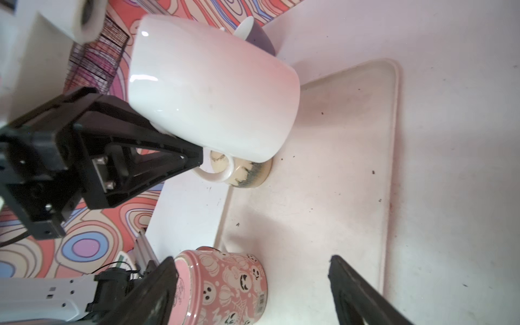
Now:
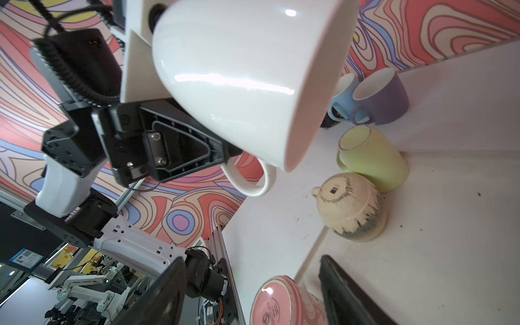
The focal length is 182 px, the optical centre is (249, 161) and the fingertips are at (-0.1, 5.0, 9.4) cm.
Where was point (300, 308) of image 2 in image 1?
[199, 273]
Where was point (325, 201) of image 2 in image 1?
[215, 160]
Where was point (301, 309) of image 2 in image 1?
[200, 273]
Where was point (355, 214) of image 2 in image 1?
[241, 163]
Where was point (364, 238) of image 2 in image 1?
[257, 181]
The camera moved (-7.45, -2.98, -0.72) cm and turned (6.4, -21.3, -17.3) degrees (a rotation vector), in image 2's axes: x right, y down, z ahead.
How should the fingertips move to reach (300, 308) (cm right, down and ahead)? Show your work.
In image 1: (199, 273)
Lens distortion: small
With the camera's turn undone = (199, 273) rotated by (-6.4, 21.3, 17.3) degrees = (232, 284)
Shift in x = 232 - 300 = -68 px
Pixels from centre = 232 - 249 = -17 px
Depth = (focal length * move right - pixels from centre * move ahead) / shift = (182 * (-7.45) - (-17) * (-0.72)) / (-68) = (-1355.9 - 12.24) / (-68) = -1368.14 / (-68) = 20.1 cm
Right of the camera: about 5.6 cm
Down from the camera: about 15.2 cm
From the fingertips = (right, down, depth) - fingertips = (5.6, 15.2, 20.1) - (-0.1, 5.0, 9.4) = (5.7, 10.2, 10.7) cm
If I closed now, would that point be between the fingertips? no
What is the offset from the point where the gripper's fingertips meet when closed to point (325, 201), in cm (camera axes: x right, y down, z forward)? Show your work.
In image 1: (215, 160)
Lens distortion: small
With the camera's turn undone = (215, 160) rotated by (-6.4, 21.3, 17.3) degrees = (281, 180)
Shift in x = 281 - 325 = -44 px
Pixels from centre = 281 - 249 = 32 px
Depth = (focal length * move right - pixels from centre * move ahead) / shift = (182 * (-7.45) - 32 * (-0.72)) / (-44) = (-1355.9 - (-23.04)) / (-44) = -1332.86 / (-44) = 30.3 cm
Right of the camera: about 12.6 cm
Down from the camera: about 6.2 cm
From the fingertips = (right, down, depth) - fingertips = (12.6, 6.2, 30.3) - (-0.1, 5.0, 9.4) = (12.7, 1.2, 20.9) cm
If I closed now, would that point be between the fingertips? no
